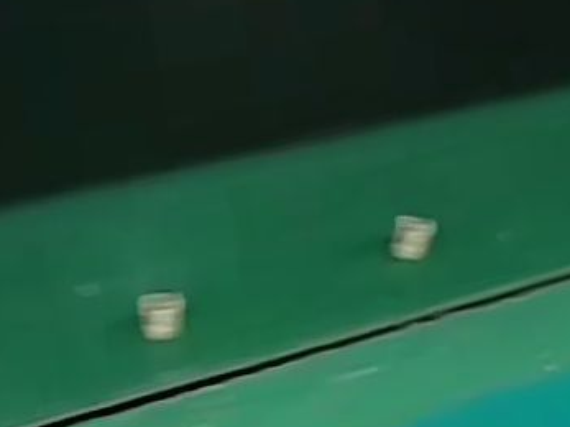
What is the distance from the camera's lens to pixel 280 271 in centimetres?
59.6

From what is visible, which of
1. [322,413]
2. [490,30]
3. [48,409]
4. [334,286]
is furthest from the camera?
[490,30]

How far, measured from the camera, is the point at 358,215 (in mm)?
617

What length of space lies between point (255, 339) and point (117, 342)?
13.2 cm

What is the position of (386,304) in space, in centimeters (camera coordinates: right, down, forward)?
(6.4, 5.8, 59.0)

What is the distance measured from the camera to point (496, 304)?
1.618ft

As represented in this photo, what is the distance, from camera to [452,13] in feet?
4.334

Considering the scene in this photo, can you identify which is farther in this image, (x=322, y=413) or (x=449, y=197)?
(x=449, y=197)

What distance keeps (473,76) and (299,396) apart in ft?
3.142

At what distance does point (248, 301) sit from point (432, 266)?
119 millimetres

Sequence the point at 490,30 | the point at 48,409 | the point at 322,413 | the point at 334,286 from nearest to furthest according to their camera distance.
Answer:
the point at 48,409
the point at 322,413
the point at 334,286
the point at 490,30

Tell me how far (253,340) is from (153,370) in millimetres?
121

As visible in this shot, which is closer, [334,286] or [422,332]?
[422,332]

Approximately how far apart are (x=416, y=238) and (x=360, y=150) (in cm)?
13.6

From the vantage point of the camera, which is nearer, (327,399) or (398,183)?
(327,399)

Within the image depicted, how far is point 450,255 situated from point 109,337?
0.775ft

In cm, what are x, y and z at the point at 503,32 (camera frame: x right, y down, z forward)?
(31.9, -26.5, 136.0)

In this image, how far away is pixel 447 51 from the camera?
131.3 centimetres

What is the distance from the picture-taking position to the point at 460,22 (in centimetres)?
135.2

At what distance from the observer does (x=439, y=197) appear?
61.2 cm

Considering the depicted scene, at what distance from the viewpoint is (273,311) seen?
23.04 inches

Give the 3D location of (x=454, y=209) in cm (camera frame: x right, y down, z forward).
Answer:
(11.0, -0.3, 60.7)

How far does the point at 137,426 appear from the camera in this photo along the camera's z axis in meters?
0.441
